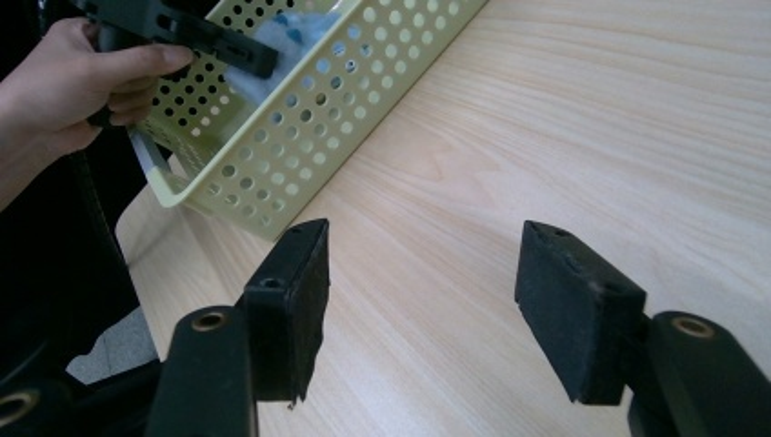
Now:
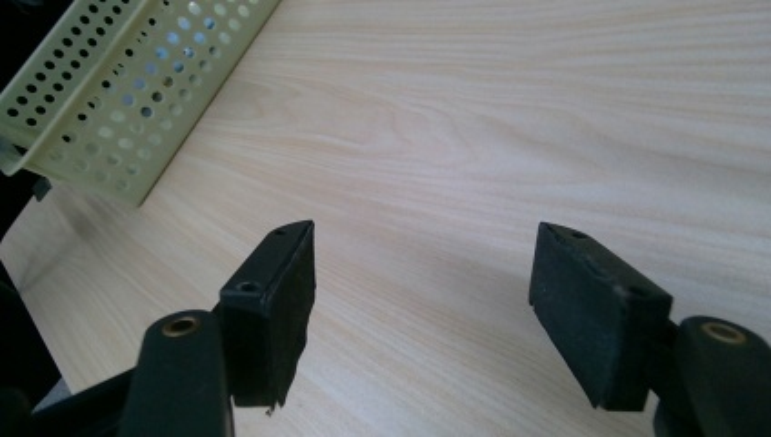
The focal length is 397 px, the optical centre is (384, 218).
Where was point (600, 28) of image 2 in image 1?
out of view
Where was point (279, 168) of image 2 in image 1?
[469, 266]
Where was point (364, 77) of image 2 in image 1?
[603, 178]
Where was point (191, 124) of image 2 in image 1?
[344, 159]
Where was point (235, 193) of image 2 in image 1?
[404, 276]
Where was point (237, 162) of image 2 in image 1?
[406, 234]
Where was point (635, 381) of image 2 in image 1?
on the gripper
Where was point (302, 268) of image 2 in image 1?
on the gripper
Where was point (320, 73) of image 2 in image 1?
[530, 149]
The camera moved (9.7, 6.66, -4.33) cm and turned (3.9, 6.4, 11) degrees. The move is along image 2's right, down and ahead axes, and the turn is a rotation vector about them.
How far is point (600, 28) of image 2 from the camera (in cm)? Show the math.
Same point in image 1: out of view, so can't triangulate
Depth by eye ≈ 18.4 cm
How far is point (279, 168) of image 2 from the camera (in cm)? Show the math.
Same point in image 1: (469, 266)
Lens distortion: small
With the camera's turn undone = (469, 266) rotated by (-3.9, -6.4, -11) degrees = (434, 280)
Parallax in x = 434 - 279 = 155 px
Pixels from centre = 434 - 384 = 50 px
Depth = (focal length * move right - pixels from centre * move ahead) / parallax = (397 * 9.7 - 50 * (-4.33)) / 155 = (3850.9 - (-216.5)) / 155 = 4067.4 / 155 = 26.2 cm
